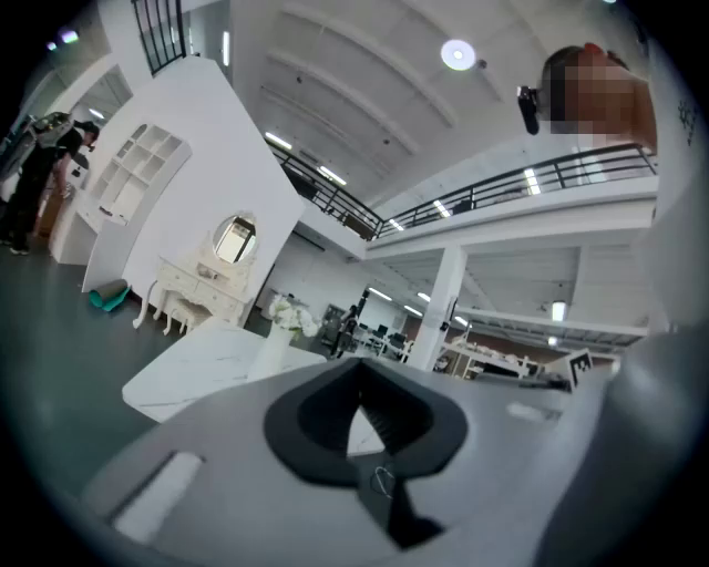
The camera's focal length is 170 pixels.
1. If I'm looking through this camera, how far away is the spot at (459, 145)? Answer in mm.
3241
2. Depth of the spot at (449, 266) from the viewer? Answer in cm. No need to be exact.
200
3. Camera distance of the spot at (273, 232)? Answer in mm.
1830
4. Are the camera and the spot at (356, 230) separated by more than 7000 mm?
No
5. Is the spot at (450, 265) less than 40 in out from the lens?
No
